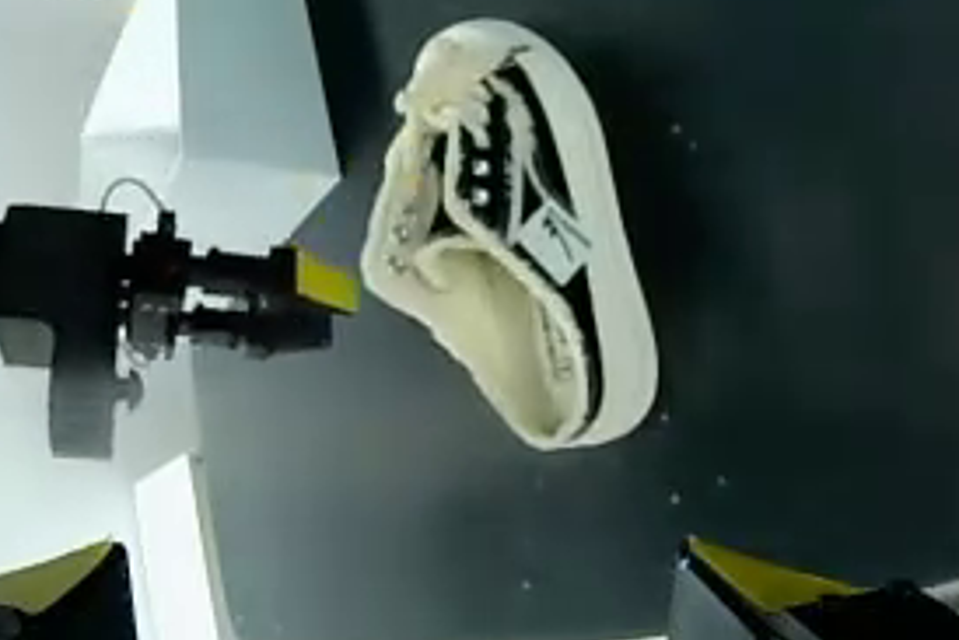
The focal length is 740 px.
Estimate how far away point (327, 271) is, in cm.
36.9
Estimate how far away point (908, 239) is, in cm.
25.2
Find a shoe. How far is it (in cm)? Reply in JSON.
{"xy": [519, 257], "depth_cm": 33.6}
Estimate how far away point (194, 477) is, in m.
1.31
